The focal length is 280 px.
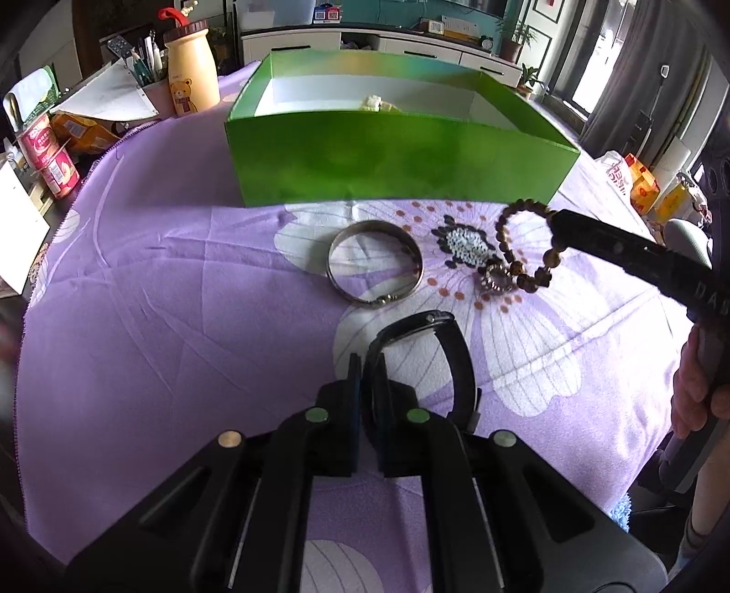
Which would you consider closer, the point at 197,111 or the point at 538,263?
the point at 538,263

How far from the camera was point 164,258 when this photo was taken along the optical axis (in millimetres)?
158

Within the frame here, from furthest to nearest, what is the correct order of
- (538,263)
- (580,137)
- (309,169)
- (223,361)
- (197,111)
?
(580,137) > (197,111) > (538,263) > (309,169) > (223,361)

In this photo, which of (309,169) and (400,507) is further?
(309,169)

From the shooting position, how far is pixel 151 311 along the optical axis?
13.8 centimetres

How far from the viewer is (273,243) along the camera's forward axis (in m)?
0.174

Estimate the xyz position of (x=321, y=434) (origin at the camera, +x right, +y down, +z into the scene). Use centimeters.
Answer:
(-1.3, 4.3, 7.4)

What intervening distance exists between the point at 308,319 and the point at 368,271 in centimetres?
4.7

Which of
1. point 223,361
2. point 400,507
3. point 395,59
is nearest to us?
point 400,507

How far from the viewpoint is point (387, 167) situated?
0.582 ft

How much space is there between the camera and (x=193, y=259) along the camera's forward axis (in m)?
0.160

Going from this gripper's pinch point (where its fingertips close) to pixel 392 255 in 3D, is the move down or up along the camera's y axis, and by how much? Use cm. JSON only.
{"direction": "up", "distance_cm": 5.7}

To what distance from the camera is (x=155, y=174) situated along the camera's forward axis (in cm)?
20.4

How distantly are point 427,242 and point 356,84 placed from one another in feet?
0.808

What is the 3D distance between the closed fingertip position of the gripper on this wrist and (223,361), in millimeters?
75

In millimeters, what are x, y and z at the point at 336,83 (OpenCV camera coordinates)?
(-35, -252, 276)

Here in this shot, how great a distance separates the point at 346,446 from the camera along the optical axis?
0.069 metres

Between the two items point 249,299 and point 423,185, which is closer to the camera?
point 249,299

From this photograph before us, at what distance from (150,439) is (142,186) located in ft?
0.743

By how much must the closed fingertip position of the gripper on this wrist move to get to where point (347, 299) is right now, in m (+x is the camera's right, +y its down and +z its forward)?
(-0.010, -0.029, 0.029)

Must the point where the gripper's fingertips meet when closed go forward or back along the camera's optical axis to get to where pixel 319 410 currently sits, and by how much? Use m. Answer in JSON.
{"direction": "back", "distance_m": 0.050}

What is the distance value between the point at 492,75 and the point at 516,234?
2230 mm

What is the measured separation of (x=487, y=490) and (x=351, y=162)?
0.602 feet

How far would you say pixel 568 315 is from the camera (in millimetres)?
171

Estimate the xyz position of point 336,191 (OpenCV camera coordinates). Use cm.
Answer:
(-2.0, -6.9, 19.1)

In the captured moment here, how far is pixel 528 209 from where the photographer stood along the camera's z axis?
0.138 metres

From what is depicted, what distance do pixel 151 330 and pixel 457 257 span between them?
206 millimetres
